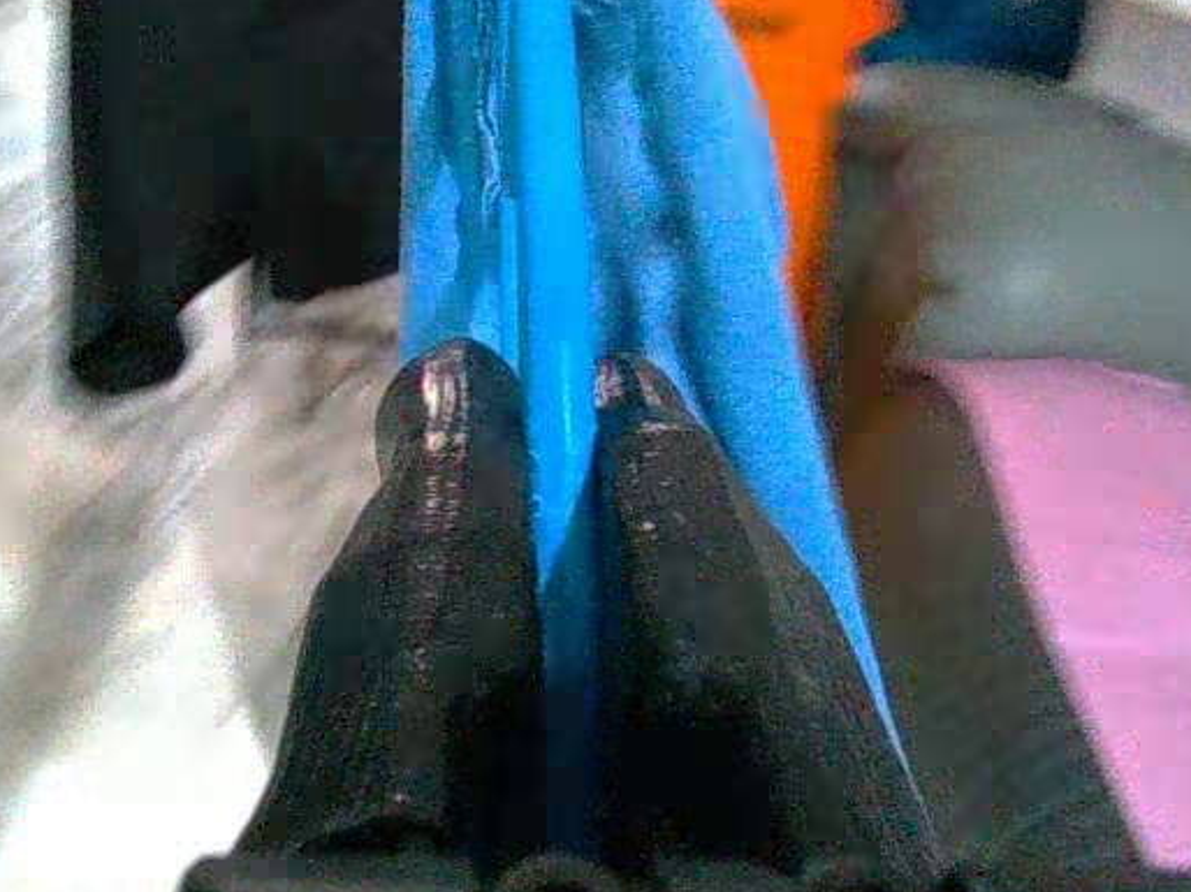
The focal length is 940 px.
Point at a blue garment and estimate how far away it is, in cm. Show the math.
Position in the image: (547, 35)
Edges: (405, 331), (783, 253)
Size in pixels = sqrt((783 - 405)**2 + (331 - 253)**2) = 386 px
Real size ~ 4.9 cm
Distance = focal length * real size / size in pixels = 940 * 4.9 / 386 = 11.9 cm
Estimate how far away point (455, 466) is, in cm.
7.1
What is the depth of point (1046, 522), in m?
0.59
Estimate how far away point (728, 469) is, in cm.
7.3
